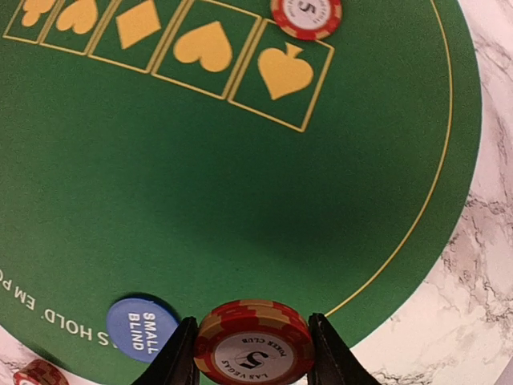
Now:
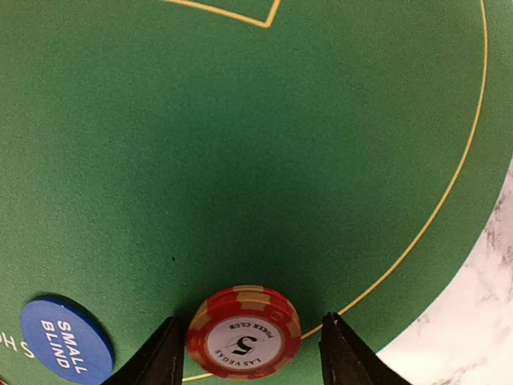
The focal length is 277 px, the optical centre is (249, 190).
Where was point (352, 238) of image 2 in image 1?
[344, 259]
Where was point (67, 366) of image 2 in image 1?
[141, 348]
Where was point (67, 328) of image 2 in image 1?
[151, 318]
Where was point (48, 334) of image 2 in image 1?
[132, 324]
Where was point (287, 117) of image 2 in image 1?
[309, 188]
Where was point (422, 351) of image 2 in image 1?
[397, 344]
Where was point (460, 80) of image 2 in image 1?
[424, 156]
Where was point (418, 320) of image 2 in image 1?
[391, 319]
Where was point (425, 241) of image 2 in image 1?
[393, 263]
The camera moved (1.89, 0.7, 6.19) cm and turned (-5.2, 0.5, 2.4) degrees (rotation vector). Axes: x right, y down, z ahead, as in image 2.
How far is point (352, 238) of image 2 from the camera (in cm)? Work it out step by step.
Match in image 1: (344, 259)
Lens distortion: too large to triangulate
Depth ≈ 9.3 cm
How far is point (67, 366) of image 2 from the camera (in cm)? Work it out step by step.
Match in image 1: (141, 348)
Lens distortion: too large to triangulate
Depth ≈ 8.9 cm
